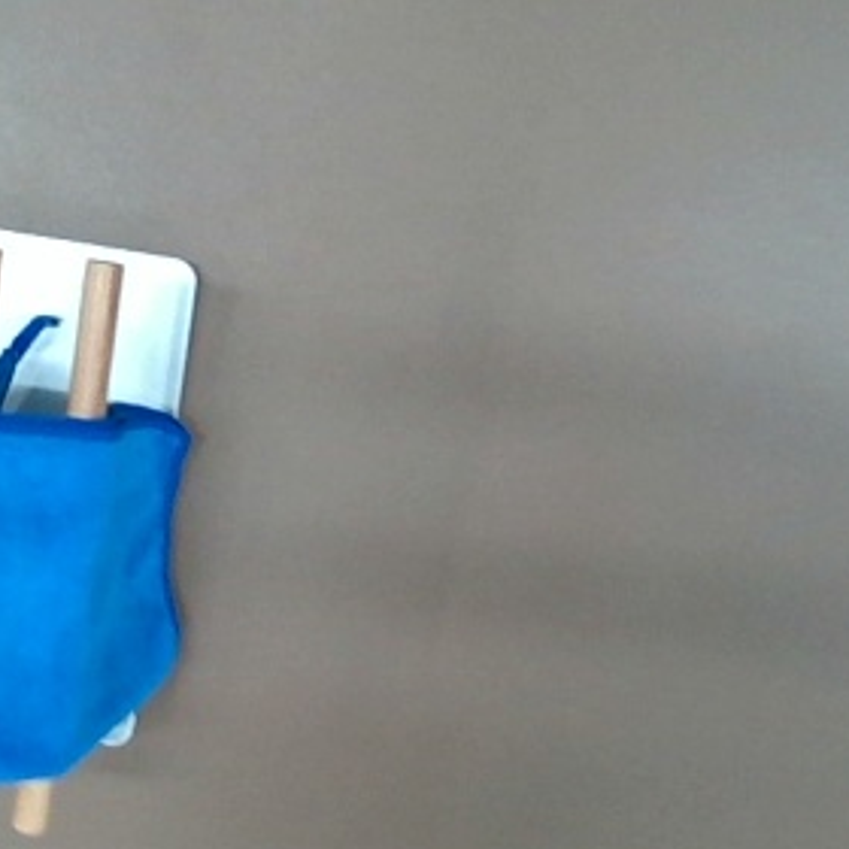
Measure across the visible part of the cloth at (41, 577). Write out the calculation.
Actual size ≈ 15.0 cm
Edges: (30, 777), (51, 417)
Size in pixels = sqrt((51 - 30)^2 + (777 - 417)^2) = 361 px
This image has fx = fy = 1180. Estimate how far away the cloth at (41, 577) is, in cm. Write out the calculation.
Distance = focal length * actual size / size in pixels = 1180 * 15.0 / 361 = 49.0 cm
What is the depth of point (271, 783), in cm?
60.8
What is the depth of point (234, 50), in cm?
53.6
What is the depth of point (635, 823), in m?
0.621
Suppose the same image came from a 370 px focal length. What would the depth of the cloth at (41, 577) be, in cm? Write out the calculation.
Distance = focal length * actual size / size in pixels = 370 * 15.0 / 361 = 15.4 cm
